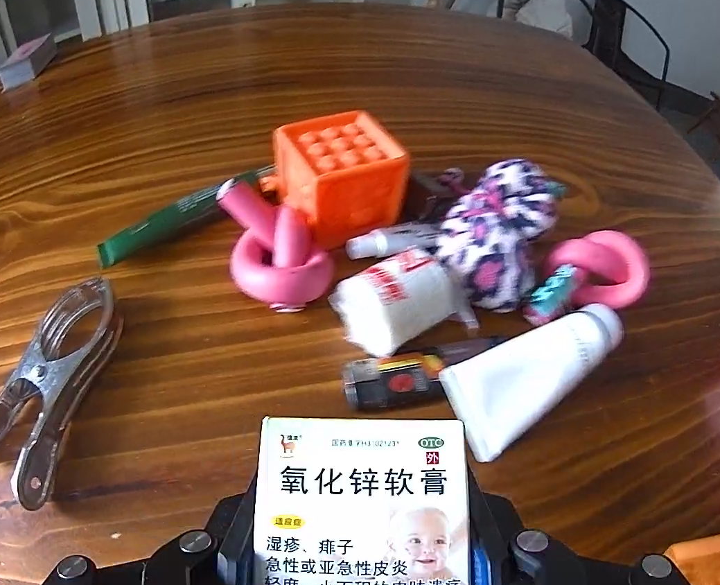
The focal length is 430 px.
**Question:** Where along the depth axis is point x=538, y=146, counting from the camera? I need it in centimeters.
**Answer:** Roughly 35.3 cm from the viewpoint.

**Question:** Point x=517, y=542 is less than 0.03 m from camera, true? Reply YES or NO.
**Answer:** NO

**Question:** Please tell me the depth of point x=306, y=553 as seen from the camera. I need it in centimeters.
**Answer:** 7.4 cm or so.

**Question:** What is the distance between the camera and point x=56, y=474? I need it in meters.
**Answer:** That's 0.154 m.

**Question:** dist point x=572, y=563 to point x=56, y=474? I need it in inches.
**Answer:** Somewhere around 8.4 in.

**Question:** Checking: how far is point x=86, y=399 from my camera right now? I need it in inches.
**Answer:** 7.0 in.

